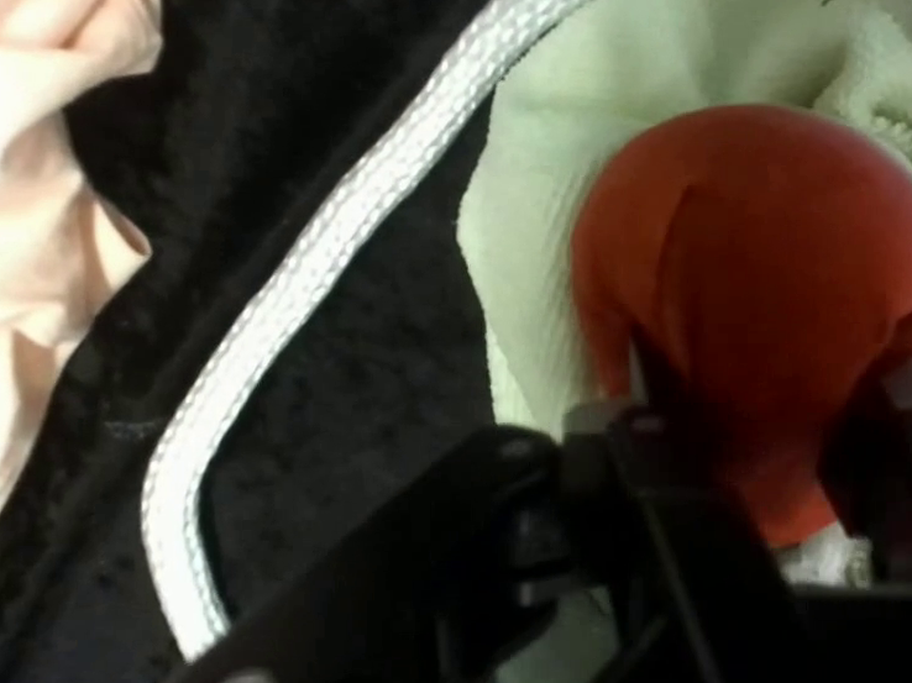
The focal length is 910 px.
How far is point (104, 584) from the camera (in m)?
0.251
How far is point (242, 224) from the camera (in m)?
0.228
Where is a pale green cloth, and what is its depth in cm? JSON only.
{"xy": [764, 15], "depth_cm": 16.9}
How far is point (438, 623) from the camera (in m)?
0.097
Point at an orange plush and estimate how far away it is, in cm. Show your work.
Location: (764, 252)
Edges: (619, 153), (867, 382)
Size in the image = √((867 - 619)² + (382 - 153)²) = 338 px
Physical size ≈ 5.3 cm
Depth = focal length × physical size / size in the image = 910 × 5.3 / 338 = 14.3 cm
